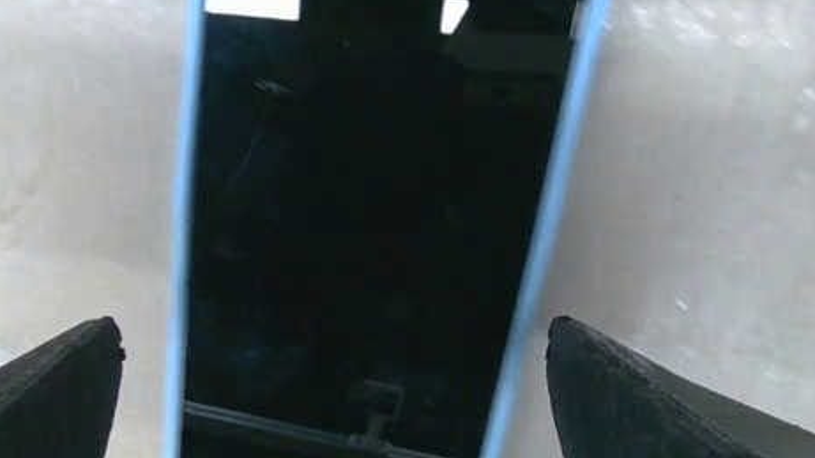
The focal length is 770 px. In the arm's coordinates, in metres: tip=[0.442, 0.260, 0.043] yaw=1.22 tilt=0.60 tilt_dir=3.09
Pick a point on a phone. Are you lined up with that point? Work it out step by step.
Phone: pixel (377, 216)
Spot straight below the gripper: (345, 343)
Offset right in the image ≈ 0.007 m
Offset up in the image ≈ 0.028 m
Image right, in the arm's axes = (cos(yaw), sin(yaw)) = (cos(1.22), sin(1.22)) = (0.344, 0.939)
Image up, in the arm's axes = (-sin(yaw), cos(yaw)) = (-0.939, 0.344)
Move = offset right × image right + offset up × image up = 0.007 × (0.344, 0.939) + 0.028 × (-0.939, 0.344) = (-0.024, 0.016) m
New position = tip + move = (0.442, 0.260) + (-0.024, 0.016) = (0.418, 0.276) m
Distance to move = √((-0.024)² + 0.016²) = 0.029 m
Lined up (within 0.02 m)? 0.029 ≥ 0.02, so no
